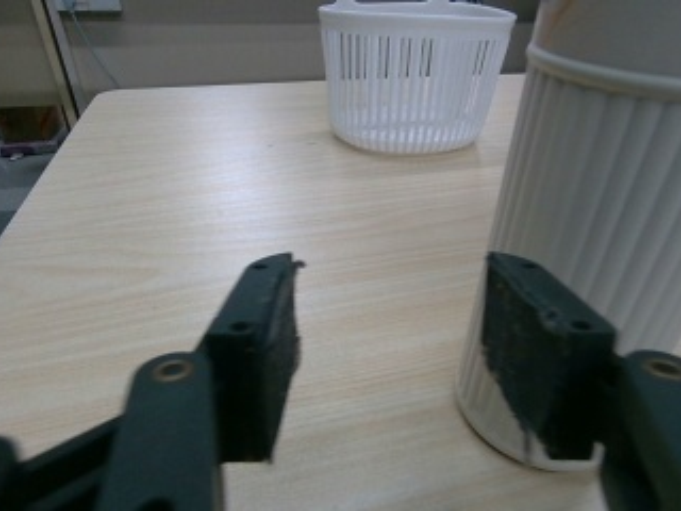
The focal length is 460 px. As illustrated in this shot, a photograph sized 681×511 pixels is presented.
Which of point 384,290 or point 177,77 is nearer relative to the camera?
point 384,290

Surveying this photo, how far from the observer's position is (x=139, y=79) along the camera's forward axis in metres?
1.506

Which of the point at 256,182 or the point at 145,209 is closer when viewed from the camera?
the point at 145,209

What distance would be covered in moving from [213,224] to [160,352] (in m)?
0.099

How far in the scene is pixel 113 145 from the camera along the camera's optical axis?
1.167ft

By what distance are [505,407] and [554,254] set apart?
0.200 feet

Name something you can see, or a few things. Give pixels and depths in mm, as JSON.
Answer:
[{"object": "white pump bottle", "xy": [639, 213], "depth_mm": 99}]

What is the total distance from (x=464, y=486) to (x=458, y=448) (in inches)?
0.52

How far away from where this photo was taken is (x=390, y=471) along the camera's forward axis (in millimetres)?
143

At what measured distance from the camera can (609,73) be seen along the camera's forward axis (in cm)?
8.9

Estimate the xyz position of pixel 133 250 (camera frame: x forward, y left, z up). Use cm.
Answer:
(23.9, 10.6, 0.3)

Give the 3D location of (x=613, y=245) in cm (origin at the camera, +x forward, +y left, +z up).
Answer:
(10.5, -6.4, 0.2)

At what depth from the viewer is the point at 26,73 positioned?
141.1 centimetres

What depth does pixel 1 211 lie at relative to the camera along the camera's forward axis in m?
1.567

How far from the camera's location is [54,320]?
19.4 centimetres

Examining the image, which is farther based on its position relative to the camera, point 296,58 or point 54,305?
point 296,58

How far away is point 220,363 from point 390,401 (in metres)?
0.107

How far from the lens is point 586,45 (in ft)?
0.300
